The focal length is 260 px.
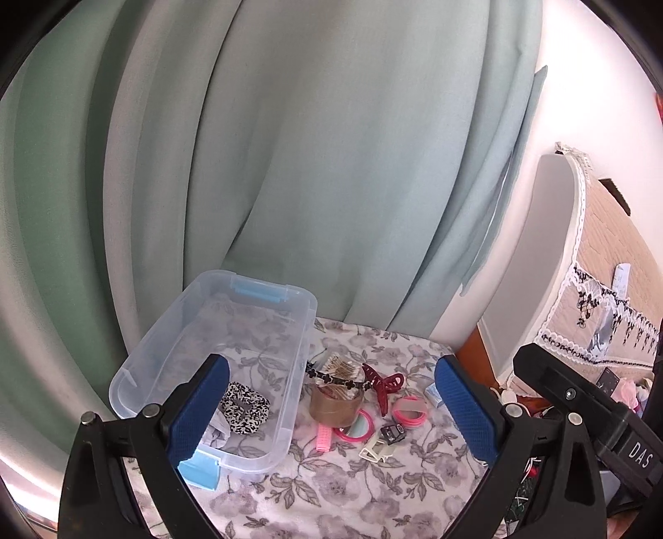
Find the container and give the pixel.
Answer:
[174, 352]

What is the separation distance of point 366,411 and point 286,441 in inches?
10.14

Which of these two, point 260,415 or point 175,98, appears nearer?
point 175,98

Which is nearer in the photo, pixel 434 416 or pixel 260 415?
pixel 260 415

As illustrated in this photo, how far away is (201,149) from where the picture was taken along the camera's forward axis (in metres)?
0.34

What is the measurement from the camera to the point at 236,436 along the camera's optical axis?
32.6 centimetres

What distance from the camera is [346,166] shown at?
1.289ft

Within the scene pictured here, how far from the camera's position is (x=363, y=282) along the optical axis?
0.53m

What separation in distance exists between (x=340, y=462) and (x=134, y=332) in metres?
0.39

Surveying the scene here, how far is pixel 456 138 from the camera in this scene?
13.10 inches

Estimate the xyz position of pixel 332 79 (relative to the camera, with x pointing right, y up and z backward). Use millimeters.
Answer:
(3, 316, -296)

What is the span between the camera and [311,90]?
1.009ft

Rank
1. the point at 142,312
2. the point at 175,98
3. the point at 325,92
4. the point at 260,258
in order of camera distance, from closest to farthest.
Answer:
the point at 175,98, the point at 325,92, the point at 142,312, the point at 260,258

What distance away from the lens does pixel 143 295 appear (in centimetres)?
36.2

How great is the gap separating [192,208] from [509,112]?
60.2 cm

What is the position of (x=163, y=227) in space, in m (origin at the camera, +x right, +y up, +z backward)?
(-0.270, 0.093, -0.338)

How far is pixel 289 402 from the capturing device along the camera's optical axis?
9.45 inches

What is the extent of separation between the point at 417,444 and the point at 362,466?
11.4cm
